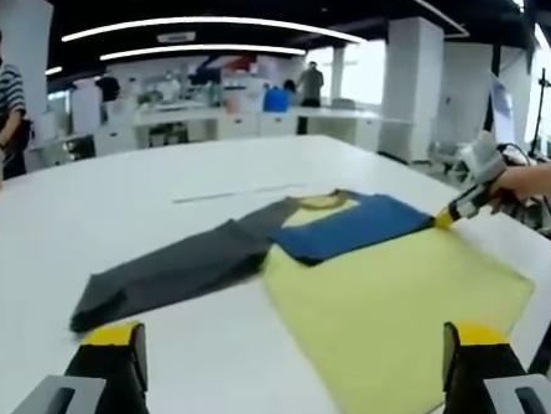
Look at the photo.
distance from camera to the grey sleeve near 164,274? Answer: around 30.7 centimeters
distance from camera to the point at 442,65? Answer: around 350.1 centimeters
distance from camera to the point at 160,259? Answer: around 33.6 centimeters
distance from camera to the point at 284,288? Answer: around 29.6 centimeters
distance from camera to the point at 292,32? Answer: around 548.6 centimeters
